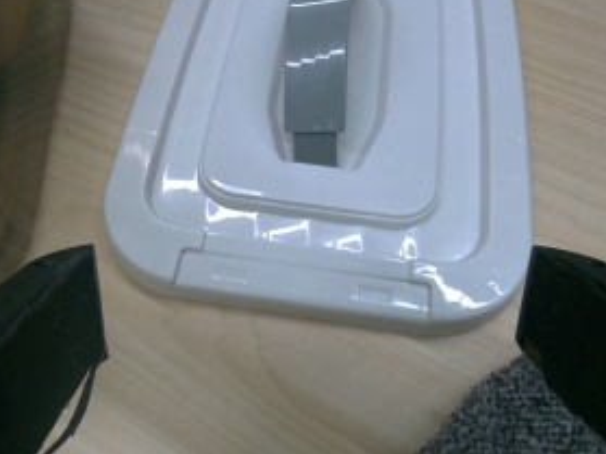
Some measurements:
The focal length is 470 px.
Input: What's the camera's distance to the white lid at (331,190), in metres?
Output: around 0.192 m
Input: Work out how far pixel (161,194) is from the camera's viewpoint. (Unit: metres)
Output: around 0.188 m
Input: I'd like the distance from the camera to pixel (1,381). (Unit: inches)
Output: around 2.2 in
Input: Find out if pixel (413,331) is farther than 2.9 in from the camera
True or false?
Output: true
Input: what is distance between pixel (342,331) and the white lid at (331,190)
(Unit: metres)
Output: around 0.056 m
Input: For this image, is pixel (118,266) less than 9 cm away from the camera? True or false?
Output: false
